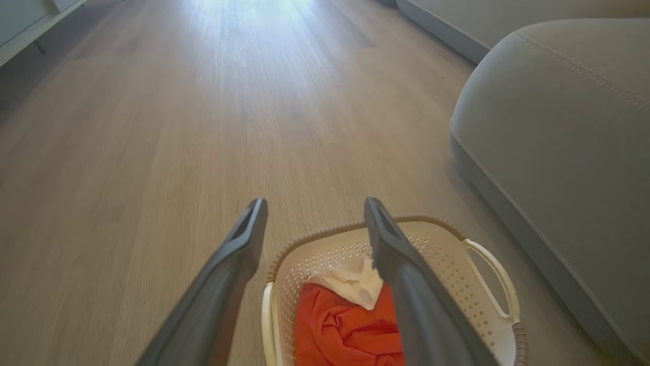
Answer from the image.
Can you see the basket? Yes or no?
Yes
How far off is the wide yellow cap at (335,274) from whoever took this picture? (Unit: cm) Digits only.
Wide yellow cap not visible
